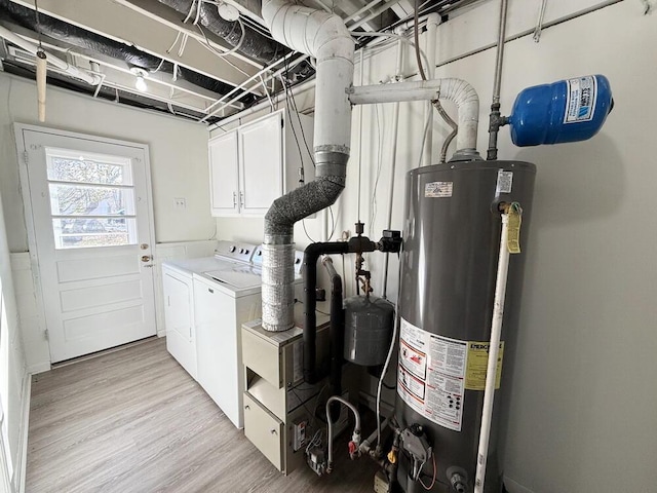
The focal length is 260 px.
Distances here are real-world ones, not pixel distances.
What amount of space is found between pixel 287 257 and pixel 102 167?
7.96ft

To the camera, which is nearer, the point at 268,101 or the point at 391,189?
the point at 391,189

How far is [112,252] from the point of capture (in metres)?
2.63

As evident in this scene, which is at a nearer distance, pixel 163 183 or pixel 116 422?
pixel 116 422

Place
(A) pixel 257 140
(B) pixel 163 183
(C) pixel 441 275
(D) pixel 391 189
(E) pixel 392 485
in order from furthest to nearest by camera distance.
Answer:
(B) pixel 163 183
(A) pixel 257 140
(D) pixel 391 189
(E) pixel 392 485
(C) pixel 441 275

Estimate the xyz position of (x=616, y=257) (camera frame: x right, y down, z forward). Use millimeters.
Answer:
(1170, 44, 1057)

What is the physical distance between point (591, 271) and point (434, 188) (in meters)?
0.82

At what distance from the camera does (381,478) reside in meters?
1.33

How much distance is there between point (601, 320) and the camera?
3.61 feet

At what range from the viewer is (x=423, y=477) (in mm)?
1044

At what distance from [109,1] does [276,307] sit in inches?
77.9

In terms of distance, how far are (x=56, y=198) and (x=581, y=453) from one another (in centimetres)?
402

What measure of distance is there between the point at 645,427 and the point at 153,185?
3.92 m

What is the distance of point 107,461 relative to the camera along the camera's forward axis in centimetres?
152

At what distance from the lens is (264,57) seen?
5.76ft

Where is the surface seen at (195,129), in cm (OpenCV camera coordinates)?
(-158, -138, 308)

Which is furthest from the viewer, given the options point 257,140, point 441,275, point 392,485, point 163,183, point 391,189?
point 163,183

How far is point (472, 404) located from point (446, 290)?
42 centimetres

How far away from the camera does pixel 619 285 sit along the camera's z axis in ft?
3.46

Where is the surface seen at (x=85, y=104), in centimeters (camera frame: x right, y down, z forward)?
(-227, -133, 243)

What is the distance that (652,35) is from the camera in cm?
95

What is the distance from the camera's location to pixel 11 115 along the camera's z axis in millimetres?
2133
